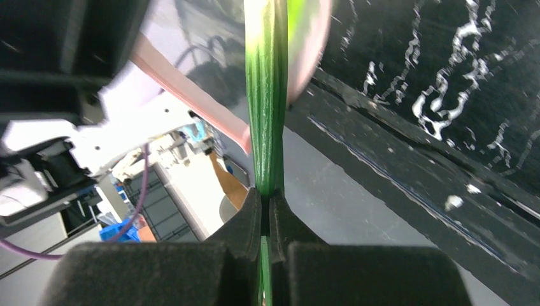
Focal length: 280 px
> From where the camera stands, is point (308, 172) or point (521, 51) closer?
A. point (521, 51)
B. point (308, 172)
A
> Work out how far point (98, 110) is from the camera's viewpoint.
A. 7.1 centimeters
B. 13.6 centimeters
B
> For my depth test, please say which of point (345, 153) and point (439, 35) is the farther object.
A. point (439, 35)
B. point (345, 153)
B
> What's the camera depth reading for point (326, 187)?
A. 81.4 centimeters
B. 52.6 centimeters
B
> I'm checking: point (356, 185) further than 70 centimeters from the camera?
A. Yes
B. No
B
